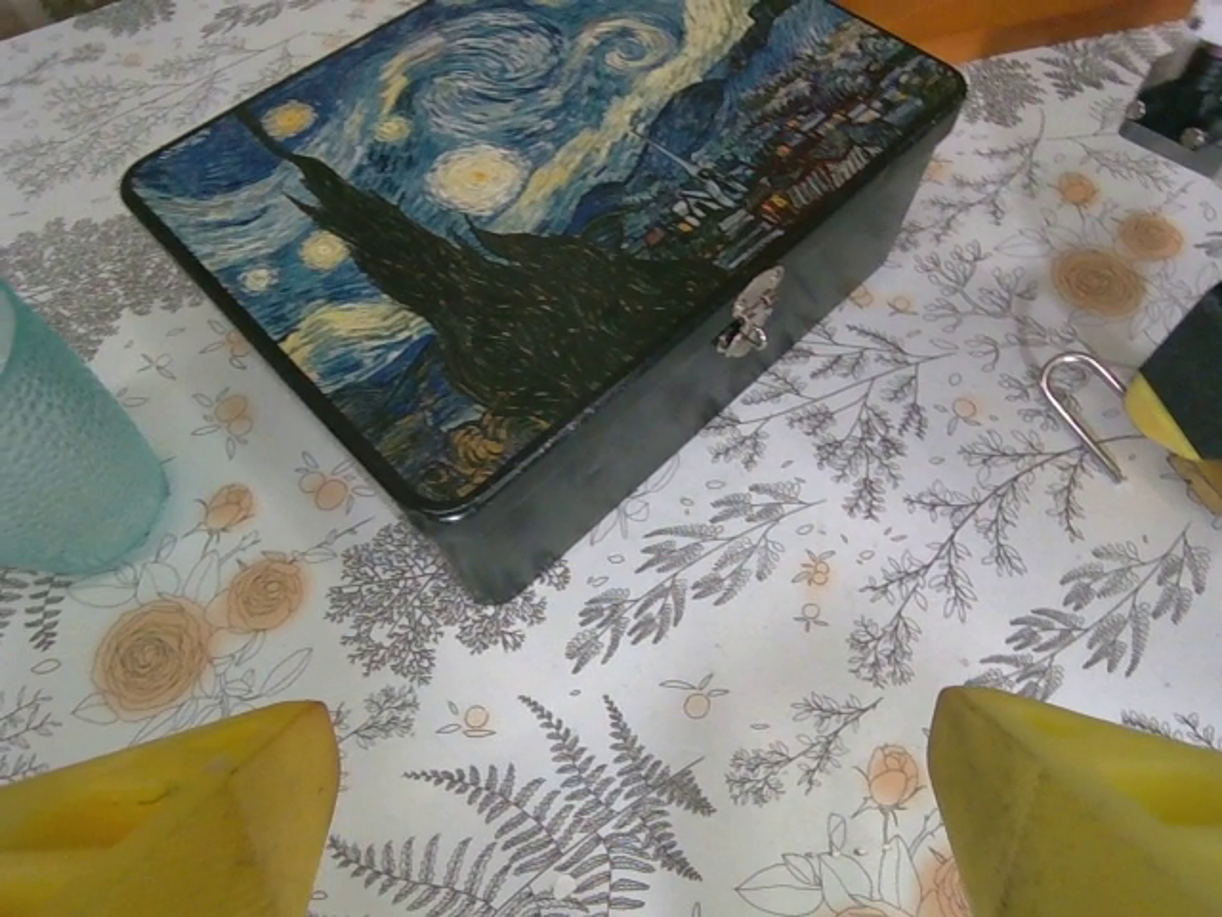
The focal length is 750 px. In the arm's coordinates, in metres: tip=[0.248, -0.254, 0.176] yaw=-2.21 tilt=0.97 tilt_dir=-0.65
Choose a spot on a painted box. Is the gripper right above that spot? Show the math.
Painted box: at (520, 234)
Spot straight below the gripper: (625, 818)
Offset right in the picture ≈ -0.031 m
Offset up in the picture ≈ 0.158 m
Picture right, in the arm's axes = (cos(yaw), sin(yaw)) = (cos(-2.21), sin(-2.21)) = (-0.597, -0.803)
Picture up, in the arm's axes = (-sin(yaw), cos(yaw)) = (0.803, -0.597)
Move = offset right · picture right + offset up · picture up = -0.031 · (-0.597, -0.803) + 0.158 · (0.803, -0.597) = (0.145, -0.069) m
Target = tip + move = (0.248, -0.254) + (0.145, -0.069) = (0.393, -0.323) m
Length of the move = √(0.145² + (-0.069)²) = 0.161 m
Lined up (within 0.02 m)? 0.161 ≥ 0.02, so no
